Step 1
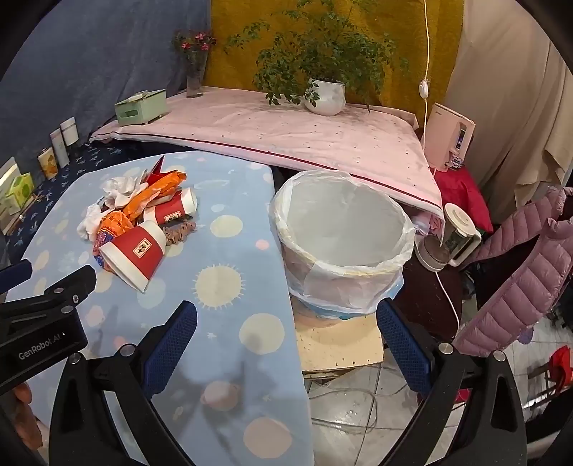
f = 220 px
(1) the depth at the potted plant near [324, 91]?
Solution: roughly 64.5cm
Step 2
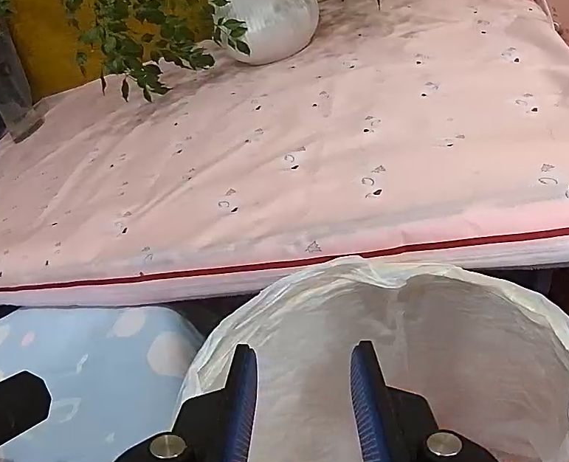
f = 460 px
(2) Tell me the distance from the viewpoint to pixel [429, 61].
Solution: roughly 47.1cm
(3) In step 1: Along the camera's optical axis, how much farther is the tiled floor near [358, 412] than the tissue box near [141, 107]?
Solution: roughly 15.8cm
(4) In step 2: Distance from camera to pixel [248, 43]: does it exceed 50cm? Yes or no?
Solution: yes
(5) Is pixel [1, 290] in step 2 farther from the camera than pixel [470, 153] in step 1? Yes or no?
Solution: no
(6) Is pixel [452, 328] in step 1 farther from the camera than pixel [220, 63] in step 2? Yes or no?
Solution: no
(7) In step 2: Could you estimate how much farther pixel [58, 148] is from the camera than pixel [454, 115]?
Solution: roughly 38.2cm
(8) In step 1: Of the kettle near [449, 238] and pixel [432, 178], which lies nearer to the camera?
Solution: pixel [432, 178]
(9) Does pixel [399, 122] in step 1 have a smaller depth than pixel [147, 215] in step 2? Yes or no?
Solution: no
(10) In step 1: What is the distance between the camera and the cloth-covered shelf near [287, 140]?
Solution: roughly 51.1cm
